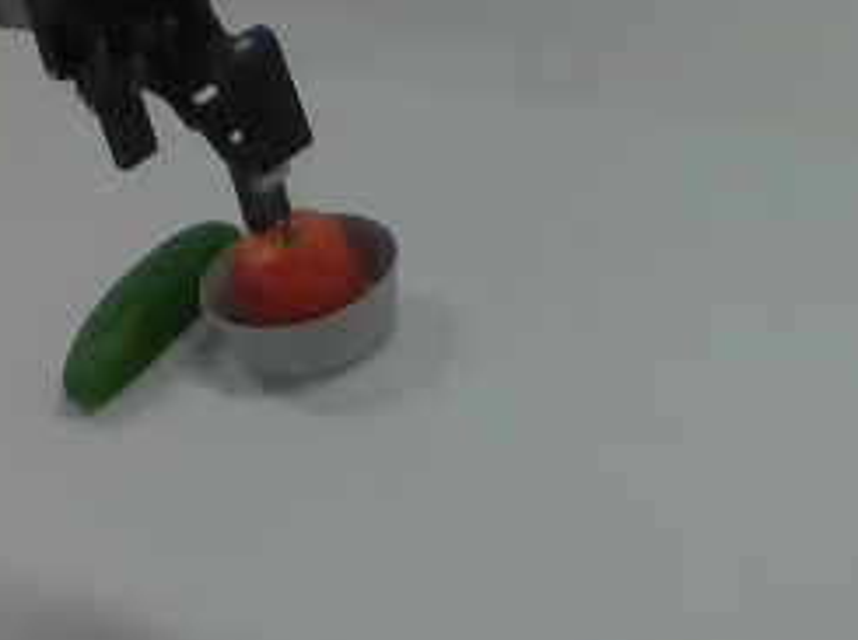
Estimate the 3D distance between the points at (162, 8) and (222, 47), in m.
0.03
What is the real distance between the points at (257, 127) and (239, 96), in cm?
1.7
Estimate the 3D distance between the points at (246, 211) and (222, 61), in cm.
8.8
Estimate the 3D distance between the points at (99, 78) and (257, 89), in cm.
9.4
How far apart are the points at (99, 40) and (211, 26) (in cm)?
5.5
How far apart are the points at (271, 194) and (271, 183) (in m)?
0.005
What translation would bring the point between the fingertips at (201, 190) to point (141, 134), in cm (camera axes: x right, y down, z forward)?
-3.2, -2.7, 1.9
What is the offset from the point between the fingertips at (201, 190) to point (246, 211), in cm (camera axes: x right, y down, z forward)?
2.9, 1.0, -4.0
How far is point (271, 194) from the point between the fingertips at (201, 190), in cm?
6.0
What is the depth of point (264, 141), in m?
0.90
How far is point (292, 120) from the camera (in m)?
0.91
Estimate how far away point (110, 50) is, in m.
0.92
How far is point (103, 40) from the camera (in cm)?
91.5
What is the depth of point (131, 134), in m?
0.99
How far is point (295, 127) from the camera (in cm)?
90.8
